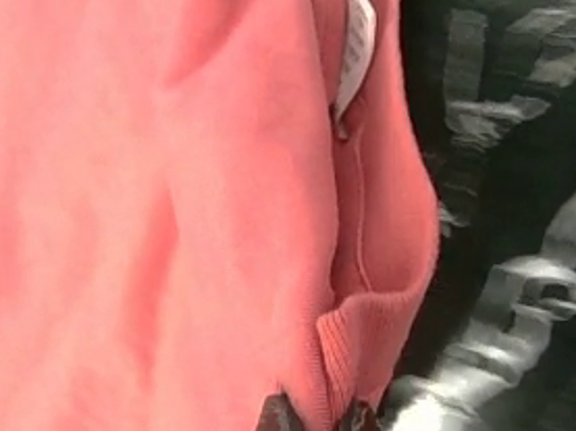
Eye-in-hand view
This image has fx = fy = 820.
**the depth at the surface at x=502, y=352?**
265 mm

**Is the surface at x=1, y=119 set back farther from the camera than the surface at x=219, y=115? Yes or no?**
yes

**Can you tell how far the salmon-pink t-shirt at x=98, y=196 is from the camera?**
264 mm

